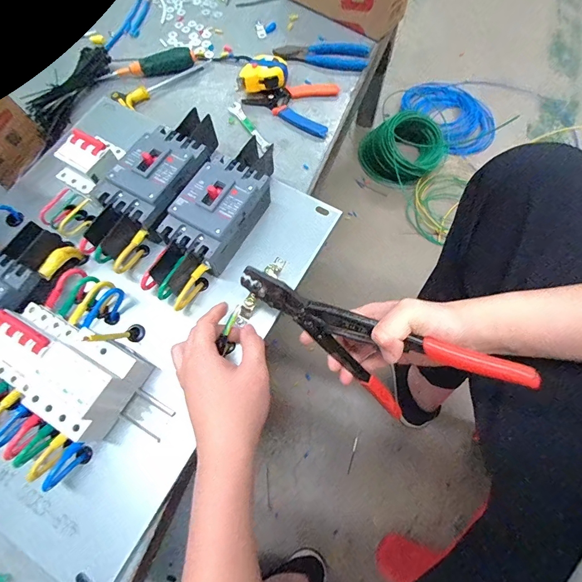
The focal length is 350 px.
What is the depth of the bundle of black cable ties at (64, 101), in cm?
57.4
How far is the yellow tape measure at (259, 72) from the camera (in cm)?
57.6
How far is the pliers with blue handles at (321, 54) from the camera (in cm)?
60.6
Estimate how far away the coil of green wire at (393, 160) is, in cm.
100.2
